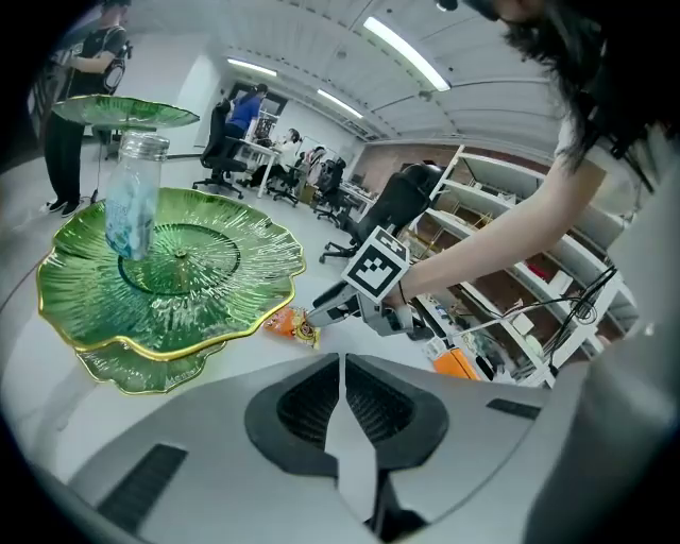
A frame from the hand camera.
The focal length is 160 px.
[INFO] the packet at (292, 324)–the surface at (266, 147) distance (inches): 108
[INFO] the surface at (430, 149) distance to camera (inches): 98
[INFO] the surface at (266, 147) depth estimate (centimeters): 187
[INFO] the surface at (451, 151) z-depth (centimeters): 211
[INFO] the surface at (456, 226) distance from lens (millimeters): 1389
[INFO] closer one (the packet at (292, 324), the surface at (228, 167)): packet at (292, 324)
